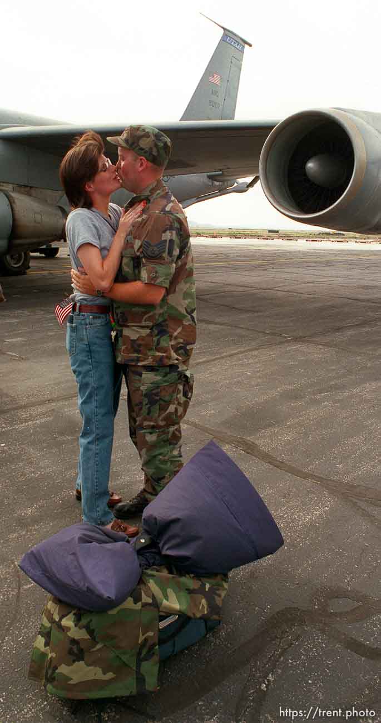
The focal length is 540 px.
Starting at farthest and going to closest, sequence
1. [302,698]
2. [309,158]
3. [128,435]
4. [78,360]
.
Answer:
[309,158], [128,435], [78,360], [302,698]

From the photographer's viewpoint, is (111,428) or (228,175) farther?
(228,175)

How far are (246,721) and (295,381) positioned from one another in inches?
144

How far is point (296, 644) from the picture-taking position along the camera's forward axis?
1.85m

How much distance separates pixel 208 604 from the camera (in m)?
1.71

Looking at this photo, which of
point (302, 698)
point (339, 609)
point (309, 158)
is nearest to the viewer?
point (302, 698)

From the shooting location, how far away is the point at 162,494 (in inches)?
74.4

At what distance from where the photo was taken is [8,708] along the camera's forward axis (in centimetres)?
160

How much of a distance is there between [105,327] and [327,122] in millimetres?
4746

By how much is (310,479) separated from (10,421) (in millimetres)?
2173

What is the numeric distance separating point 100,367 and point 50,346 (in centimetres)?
393

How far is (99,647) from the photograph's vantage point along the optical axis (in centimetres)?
156

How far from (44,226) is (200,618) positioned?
8486mm

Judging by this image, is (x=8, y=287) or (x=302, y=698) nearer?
(x=302, y=698)

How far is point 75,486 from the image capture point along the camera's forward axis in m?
2.94

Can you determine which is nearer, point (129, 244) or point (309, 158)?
point (129, 244)

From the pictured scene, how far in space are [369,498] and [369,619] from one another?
0.98 metres

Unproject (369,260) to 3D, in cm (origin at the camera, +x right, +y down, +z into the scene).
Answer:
(732, -413, 2202)

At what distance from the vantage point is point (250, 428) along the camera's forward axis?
3865mm

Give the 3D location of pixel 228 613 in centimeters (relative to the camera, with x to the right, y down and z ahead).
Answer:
(14, 95, 202)

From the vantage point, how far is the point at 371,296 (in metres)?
10.9

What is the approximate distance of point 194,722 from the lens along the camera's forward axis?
5.08 feet

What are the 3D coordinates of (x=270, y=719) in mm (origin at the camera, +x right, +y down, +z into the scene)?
(232, 1037, 1560)
